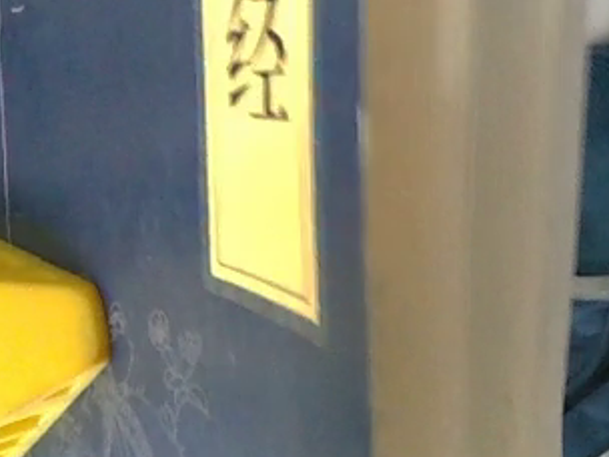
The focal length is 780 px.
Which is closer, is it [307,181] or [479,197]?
[479,197]

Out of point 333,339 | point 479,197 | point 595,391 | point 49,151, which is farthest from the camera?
point 595,391

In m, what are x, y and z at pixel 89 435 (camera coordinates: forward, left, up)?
(0.159, 0.042, -0.041)

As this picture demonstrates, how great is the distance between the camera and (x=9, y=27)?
16.2 centimetres

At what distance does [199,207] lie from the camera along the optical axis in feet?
0.36

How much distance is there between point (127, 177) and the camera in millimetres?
130

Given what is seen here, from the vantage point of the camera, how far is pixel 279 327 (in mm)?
99

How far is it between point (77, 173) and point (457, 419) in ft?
0.31

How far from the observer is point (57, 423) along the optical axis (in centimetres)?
17.1

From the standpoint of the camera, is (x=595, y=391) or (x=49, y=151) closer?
(x=49, y=151)

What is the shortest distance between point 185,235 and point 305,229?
0.100 ft

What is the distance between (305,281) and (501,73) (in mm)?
37

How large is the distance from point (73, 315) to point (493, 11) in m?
0.11

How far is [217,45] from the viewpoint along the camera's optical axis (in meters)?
0.10

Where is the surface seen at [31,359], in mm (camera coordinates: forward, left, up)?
(147, 49, -24)

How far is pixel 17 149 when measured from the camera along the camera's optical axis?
0.549ft

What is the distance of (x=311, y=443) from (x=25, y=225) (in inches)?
3.87

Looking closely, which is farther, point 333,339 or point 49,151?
point 49,151

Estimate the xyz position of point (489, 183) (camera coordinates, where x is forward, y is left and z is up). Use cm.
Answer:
(6.8, -1.6, 0.4)

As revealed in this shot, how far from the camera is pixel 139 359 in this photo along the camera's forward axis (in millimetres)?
136

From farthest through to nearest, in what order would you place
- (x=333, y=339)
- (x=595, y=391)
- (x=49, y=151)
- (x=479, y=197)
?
(x=595, y=391)
(x=49, y=151)
(x=333, y=339)
(x=479, y=197)

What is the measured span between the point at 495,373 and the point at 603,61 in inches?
11.03

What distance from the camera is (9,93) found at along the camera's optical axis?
16.6cm
